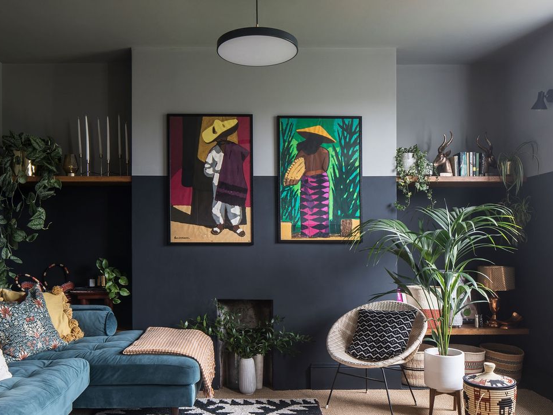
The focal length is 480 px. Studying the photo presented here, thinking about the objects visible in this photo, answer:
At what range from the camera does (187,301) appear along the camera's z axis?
4358 mm

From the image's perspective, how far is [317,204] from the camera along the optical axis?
4.33 m

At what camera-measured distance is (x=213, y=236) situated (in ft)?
14.3

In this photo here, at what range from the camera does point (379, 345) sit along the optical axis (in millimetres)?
3747

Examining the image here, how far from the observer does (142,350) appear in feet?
11.2

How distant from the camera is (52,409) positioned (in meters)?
2.73

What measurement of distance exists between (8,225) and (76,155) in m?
0.88

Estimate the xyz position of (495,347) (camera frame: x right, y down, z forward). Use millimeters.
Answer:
(2058, 1315, 4500)

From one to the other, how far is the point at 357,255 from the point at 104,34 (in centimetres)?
290

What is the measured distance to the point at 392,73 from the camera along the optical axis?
442 cm

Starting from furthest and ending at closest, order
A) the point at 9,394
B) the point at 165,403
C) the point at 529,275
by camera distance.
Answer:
1. the point at 529,275
2. the point at 165,403
3. the point at 9,394

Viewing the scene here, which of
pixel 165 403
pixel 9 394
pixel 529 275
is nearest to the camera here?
pixel 9 394

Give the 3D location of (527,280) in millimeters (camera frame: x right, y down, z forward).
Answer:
(2241, 649, 4253)

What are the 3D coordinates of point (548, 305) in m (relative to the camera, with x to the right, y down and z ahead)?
(2.25, 0.81, 3.95)

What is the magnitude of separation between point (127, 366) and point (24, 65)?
328 centimetres

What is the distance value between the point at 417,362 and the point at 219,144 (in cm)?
261

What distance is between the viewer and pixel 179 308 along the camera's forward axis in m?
4.35

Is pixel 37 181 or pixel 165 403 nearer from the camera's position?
pixel 165 403

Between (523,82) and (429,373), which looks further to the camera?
(523,82)

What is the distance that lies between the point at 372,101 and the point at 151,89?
2022 mm

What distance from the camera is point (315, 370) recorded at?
4254 millimetres

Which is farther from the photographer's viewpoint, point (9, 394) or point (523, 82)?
point (523, 82)

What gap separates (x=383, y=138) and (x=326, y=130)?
533 millimetres
